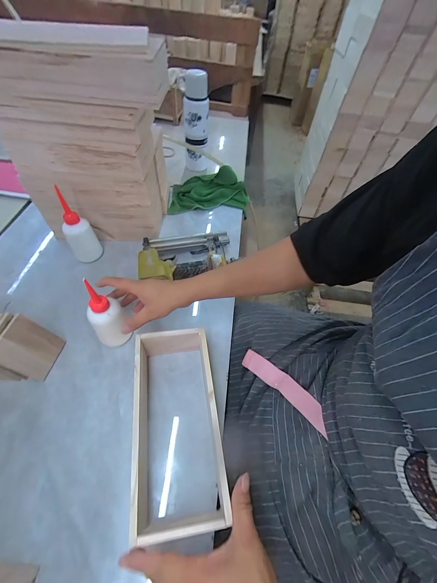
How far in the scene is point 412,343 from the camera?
0.646ft

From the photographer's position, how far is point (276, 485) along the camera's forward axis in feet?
1.121

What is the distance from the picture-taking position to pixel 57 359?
0.443 metres

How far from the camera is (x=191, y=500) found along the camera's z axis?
342 millimetres

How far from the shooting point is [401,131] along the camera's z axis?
1207 millimetres

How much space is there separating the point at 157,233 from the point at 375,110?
123.6 centimetres

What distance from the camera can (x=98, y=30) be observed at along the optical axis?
40.6 cm

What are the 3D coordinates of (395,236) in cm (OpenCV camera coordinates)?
(17.7, -5.5, 24.8)

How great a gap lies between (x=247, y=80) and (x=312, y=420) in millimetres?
1336

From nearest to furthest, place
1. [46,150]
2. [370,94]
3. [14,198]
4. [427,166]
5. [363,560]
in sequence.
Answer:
[427,166], [363,560], [46,150], [14,198], [370,94]

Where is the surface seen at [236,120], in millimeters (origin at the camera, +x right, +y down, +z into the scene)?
(86, -794, 1151)

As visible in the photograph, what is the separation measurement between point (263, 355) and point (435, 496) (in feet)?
0.853

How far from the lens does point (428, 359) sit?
185 millimetres

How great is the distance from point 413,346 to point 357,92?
1366 millimetres

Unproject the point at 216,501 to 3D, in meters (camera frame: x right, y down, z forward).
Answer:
(-0.003, 0.295, 0.348)

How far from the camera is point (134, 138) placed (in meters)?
0.437

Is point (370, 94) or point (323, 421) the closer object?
point (323, 421)

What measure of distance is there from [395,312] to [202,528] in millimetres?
310

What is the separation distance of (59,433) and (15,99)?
0.526m

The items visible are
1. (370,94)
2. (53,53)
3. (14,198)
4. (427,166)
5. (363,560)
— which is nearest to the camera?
(427,166)

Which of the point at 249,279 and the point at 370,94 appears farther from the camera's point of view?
the point at 370,94

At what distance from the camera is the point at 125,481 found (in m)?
0.349
